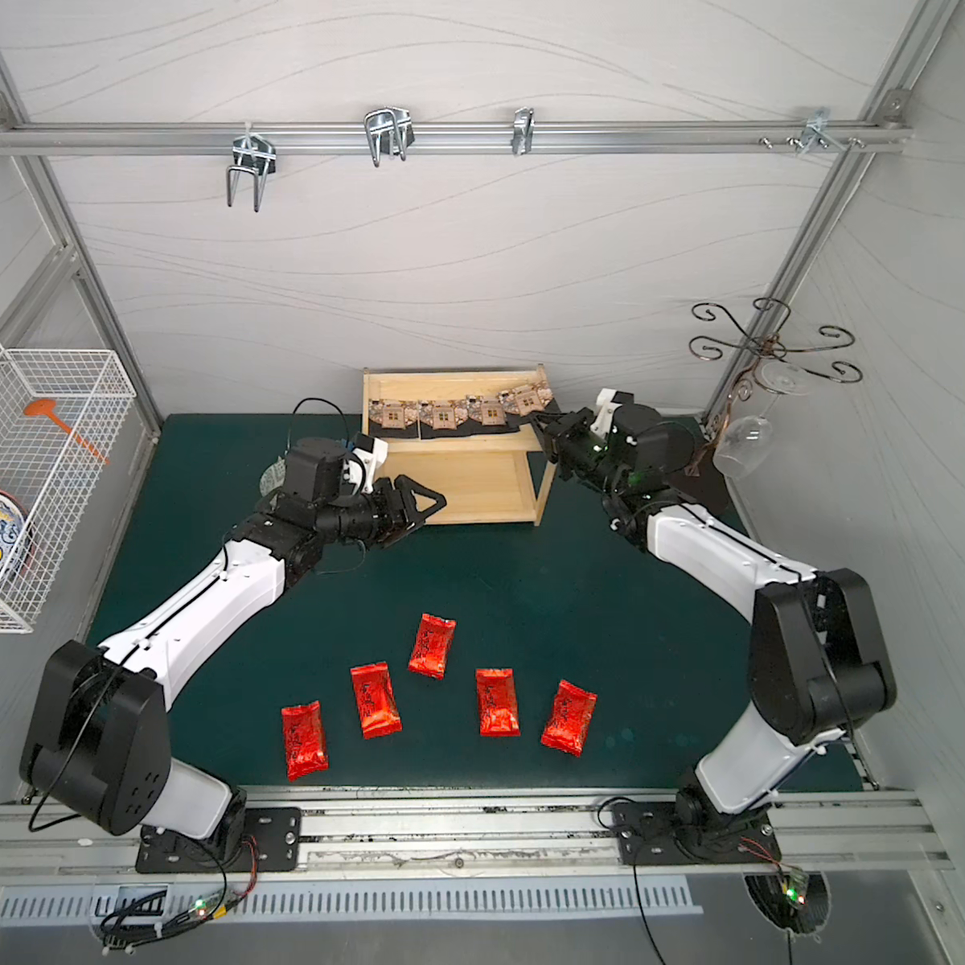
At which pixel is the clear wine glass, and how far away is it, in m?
(745, 433), 0.922 m
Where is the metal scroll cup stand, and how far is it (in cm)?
(706, 348), 87.7 cm
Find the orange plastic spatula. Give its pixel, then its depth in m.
(39, 406), 0.802 m
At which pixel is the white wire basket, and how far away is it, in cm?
(29, 437), 77.4 cm
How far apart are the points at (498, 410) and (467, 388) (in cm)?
8.1
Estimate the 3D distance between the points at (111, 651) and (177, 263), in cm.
75.2
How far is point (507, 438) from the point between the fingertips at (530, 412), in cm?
5.5
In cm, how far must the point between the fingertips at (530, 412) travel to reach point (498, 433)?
5.9
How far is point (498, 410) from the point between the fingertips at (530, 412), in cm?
6.9
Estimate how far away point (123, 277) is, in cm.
101.5
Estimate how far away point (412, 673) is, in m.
0.877
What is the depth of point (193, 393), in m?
1.209
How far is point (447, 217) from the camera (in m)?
0.927
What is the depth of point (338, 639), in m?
0.927
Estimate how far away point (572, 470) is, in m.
0.799
